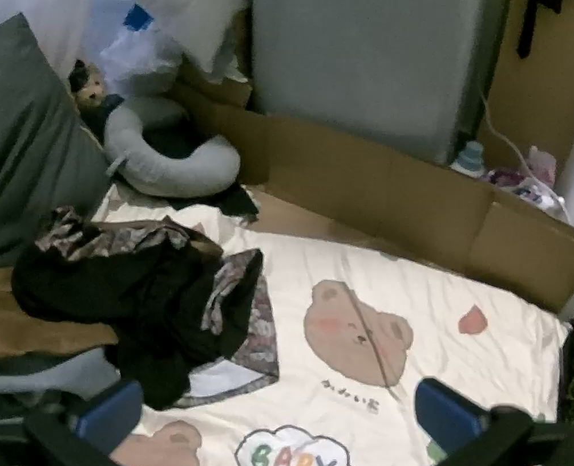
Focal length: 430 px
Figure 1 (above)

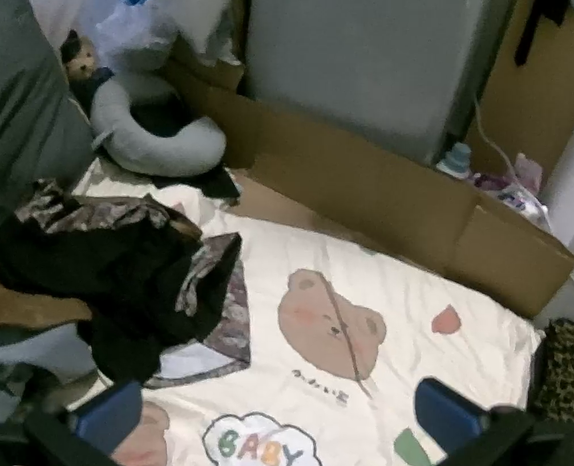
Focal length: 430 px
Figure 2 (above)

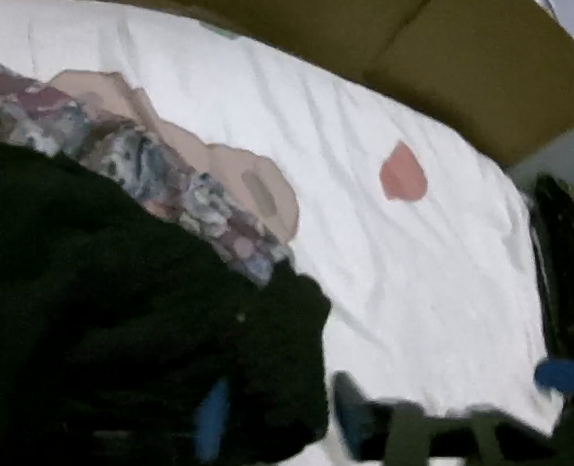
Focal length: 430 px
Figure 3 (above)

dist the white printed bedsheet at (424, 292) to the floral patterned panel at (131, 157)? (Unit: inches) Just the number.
9.3
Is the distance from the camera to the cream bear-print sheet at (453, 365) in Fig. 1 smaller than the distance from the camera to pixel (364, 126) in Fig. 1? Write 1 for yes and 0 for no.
1
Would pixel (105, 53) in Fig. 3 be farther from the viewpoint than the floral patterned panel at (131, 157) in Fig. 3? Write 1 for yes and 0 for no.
1
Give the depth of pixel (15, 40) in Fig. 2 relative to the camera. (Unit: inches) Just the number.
23.5
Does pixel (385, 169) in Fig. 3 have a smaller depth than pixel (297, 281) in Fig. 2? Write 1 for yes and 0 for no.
1
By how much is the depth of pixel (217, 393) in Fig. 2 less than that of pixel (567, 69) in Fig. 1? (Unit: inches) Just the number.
6.3
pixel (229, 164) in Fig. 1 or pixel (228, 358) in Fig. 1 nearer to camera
pixel (228, 358) in Fig. 1
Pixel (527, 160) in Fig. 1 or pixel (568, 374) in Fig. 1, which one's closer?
pixel (568, 374) in Fig. 1
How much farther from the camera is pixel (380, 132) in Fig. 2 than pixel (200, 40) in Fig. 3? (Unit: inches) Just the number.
19.3
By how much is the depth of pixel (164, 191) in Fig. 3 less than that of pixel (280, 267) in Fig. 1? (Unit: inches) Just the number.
23.5
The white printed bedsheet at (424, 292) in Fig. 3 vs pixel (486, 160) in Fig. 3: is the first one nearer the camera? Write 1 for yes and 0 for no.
1
